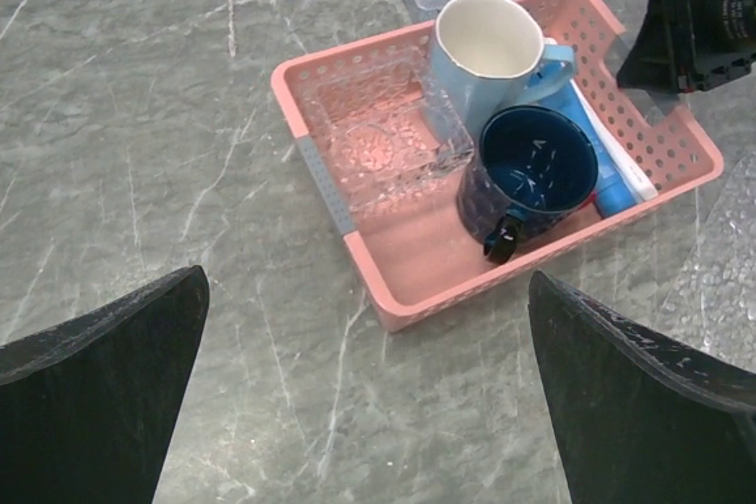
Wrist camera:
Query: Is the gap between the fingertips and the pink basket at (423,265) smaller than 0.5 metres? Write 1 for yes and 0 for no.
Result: 1
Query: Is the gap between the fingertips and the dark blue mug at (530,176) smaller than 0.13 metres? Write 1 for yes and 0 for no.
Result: 0
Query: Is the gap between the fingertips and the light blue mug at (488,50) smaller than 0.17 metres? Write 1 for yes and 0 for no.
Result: 0
